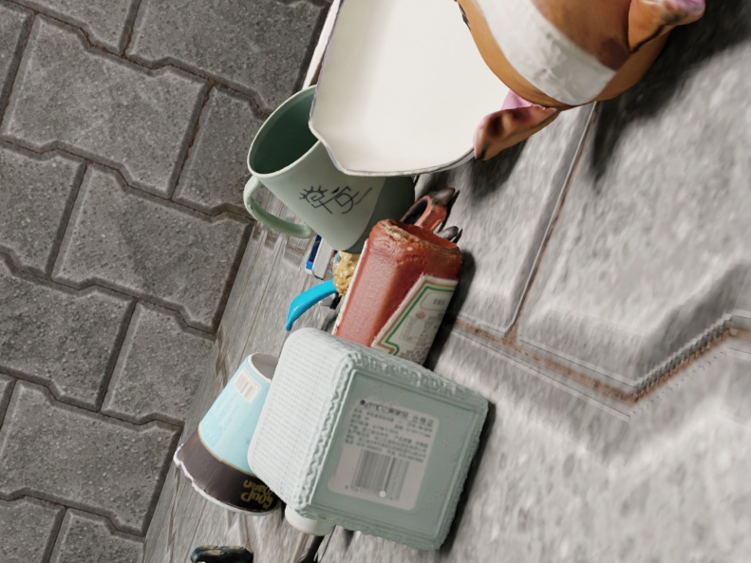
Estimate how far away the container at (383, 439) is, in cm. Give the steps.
Endpoints: (263, 404), (468, 474)
Actual size ≈ 11.1 cm
Apparent size = √((468 − 263)² + (474 − 404)²) = 217 px
Focal length ≈ 870 px
Depth = focal length × actual size ÷ apparent size = 870 × 11.1 ÷ 217 = 44.5 cm
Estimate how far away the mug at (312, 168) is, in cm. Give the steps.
Endpoints: (277, 107), (398, 218)
Actual size ≈ 12.2 cm
Apparent size = √((398 − 277)² + (218 − 107)²) = 164 px
Depth = focal length × actual size ÷ apparent size = 870 × 12.2 ÷ 164 = 64.7 cm
